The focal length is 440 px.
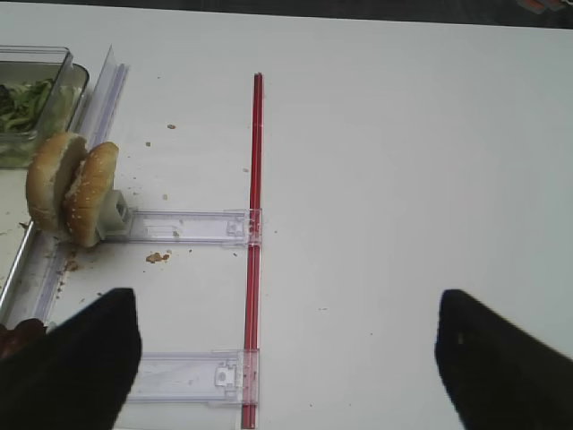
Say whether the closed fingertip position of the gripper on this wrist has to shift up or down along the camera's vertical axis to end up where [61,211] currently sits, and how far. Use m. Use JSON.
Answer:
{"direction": "up", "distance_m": 0.025}

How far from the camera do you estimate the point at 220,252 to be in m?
0.391

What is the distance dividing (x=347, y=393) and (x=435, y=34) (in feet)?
1.712

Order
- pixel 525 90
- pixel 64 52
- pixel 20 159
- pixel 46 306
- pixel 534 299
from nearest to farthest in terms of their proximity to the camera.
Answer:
1. pixel 46 306
2. pixel 534 299
3. pixel 20 159
4. pixel 64 52
5. pixel 525 90

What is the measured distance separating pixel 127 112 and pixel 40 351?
44.6 cm

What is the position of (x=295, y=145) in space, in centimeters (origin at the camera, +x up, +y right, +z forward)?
(6.1, 0.8, 47.9)

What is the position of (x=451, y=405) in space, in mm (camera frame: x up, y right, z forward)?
(-151, 121, 327)

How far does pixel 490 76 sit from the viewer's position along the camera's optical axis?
1.915 feet

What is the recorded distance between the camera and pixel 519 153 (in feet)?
1.632

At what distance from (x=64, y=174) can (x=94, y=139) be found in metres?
0.143

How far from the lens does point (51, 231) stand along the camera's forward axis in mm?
336

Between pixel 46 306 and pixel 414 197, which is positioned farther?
pixel 414 197

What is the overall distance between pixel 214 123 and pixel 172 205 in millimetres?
121

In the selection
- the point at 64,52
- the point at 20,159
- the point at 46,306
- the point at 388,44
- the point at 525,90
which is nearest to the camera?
the point at 46,306

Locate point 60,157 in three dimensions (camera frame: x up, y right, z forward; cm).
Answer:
(3.3, -16.9, 32.6)

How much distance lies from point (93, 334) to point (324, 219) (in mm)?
336

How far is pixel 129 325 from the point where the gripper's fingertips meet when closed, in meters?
0.041

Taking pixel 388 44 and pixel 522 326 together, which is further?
pixel 388 44

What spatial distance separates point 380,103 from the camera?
53.3cm

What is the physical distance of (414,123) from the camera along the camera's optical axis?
1.694 ft

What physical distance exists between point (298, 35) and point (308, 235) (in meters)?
0.331

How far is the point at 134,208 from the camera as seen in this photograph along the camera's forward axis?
41.3 cm

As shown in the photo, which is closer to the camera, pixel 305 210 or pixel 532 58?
pixel 305 210

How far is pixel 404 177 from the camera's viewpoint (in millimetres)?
462

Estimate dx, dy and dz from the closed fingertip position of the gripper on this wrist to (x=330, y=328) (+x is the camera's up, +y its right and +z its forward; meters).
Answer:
(-0.070, 0.034, 0.237)

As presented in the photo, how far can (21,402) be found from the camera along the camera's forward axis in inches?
2.77

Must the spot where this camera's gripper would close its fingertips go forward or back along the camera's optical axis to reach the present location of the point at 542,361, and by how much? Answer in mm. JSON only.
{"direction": "back", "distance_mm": 38}
